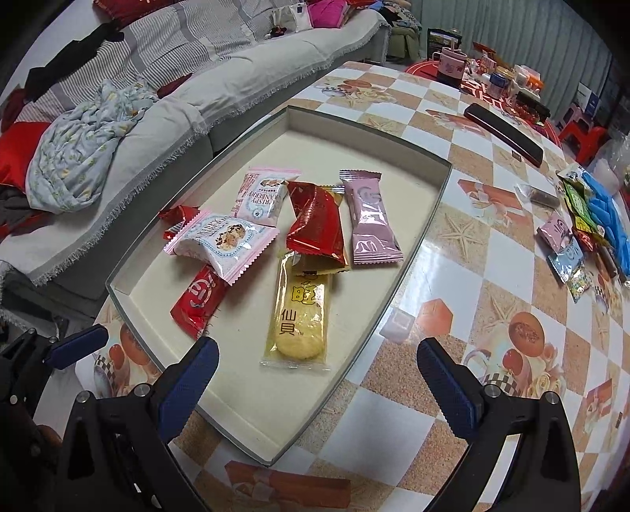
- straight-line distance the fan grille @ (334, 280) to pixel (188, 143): fan grille not found
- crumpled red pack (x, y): (315, 229)
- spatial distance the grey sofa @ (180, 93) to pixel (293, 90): 23 inches
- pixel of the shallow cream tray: (252, 410)
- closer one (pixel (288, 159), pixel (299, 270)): pixel (299, 270)
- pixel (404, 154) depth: 9 inches
